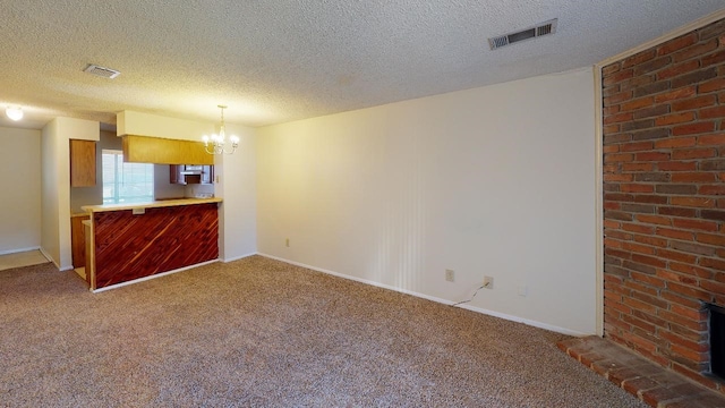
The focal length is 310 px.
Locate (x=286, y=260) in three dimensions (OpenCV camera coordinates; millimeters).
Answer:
(-1252, 918, 5074)

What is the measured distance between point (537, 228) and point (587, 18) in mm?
1694

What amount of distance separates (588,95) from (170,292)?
4773 mm

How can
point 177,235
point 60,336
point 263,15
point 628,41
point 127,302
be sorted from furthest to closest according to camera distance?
point 177,235 → point 127,302 → point 60,336 → point 628,41 → point 263,15

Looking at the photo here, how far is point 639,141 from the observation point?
2270mm

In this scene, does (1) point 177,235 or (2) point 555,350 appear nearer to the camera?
(2) point 555,350

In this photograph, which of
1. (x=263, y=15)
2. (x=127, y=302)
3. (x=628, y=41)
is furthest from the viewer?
(x=127, y=302)

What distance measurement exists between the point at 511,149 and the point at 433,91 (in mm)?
986

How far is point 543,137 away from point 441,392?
2.27m

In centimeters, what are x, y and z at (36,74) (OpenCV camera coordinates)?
(-277, -110, 263)

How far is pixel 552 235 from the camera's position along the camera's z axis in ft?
9.15

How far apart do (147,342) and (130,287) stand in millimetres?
1788

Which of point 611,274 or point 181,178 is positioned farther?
point 181,178

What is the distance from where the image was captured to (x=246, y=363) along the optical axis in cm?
233

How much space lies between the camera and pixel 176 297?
3.59m

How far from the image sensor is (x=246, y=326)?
289cm

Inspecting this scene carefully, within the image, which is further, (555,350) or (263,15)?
(555,350)

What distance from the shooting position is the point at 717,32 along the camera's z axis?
6.02ft

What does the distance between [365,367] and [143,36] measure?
270 cm

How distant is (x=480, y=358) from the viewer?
2373 millimetres

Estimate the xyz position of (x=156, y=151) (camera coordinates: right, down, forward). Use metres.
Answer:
(-2.96, -0.76, 4.46)

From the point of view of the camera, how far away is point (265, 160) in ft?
17.4

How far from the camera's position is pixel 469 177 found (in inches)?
126
